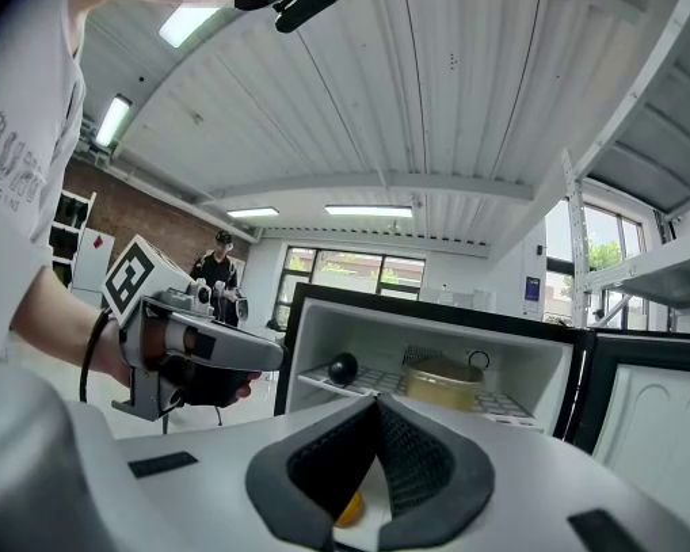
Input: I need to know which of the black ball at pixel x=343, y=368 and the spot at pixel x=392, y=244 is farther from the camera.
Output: The spot at pixel x=392, y=244 is the more distant one.
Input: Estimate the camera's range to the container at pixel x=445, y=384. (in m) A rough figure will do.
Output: Estimated at 0.2 meters.
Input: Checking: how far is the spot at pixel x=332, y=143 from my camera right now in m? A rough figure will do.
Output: It's 2.1 meters away.
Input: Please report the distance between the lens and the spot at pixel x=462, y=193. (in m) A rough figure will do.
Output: That's 2.0 meters.
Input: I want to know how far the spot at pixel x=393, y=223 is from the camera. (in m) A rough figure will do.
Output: Estimated at 3.5 meters.
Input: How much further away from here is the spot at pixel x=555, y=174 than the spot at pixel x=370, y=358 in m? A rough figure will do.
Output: The spot at pixel x=555, y=174 sits 0.8 meters further back.
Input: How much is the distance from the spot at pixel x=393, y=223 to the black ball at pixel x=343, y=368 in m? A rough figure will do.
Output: It comes to 3.5 meters.
